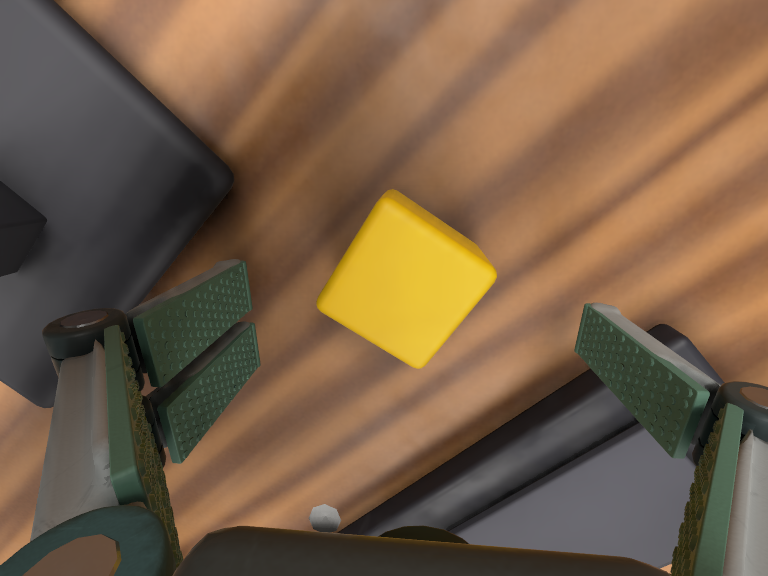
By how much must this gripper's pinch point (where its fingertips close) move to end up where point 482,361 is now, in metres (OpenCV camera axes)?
(0.047, 0.028, 0.037)

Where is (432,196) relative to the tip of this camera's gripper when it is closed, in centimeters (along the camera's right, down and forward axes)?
(1.2, -6.5, 0.6)

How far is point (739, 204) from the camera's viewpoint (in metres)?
0.170

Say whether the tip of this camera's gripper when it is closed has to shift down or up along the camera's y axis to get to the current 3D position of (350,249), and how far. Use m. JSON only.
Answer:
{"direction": "up", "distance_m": 0.033}

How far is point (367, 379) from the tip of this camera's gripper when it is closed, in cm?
6.9

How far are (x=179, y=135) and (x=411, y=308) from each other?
0.453 feet

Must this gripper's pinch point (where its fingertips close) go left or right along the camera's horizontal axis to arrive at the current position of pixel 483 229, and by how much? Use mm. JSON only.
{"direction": "right", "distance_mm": 40}

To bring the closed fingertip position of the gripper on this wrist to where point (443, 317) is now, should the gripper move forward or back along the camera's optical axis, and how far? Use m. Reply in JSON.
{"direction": "back", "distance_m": 0.025}

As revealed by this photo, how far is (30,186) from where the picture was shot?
17.6 cm

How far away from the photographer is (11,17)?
0.493 ft

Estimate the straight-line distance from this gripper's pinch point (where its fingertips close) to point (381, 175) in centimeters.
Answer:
7.7

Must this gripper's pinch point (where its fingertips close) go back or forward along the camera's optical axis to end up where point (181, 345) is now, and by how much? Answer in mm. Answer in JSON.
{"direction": "back", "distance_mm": 49}

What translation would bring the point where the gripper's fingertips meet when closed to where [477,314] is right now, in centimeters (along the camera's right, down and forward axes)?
(4.1, -0.1, 2.7)

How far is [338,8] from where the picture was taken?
15.5cm

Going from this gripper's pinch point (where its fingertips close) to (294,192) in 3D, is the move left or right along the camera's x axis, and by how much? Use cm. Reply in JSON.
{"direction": "left", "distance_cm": 6.2}

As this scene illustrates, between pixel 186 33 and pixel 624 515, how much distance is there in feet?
1.147

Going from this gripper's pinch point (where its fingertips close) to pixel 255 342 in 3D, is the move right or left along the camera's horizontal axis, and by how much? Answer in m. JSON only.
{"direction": "left", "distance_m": 0.082}

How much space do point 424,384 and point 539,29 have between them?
0.194m

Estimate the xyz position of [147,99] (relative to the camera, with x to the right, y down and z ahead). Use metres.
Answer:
(-0.111, -0.089, 0.161)

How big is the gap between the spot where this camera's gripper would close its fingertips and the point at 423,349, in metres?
0.022
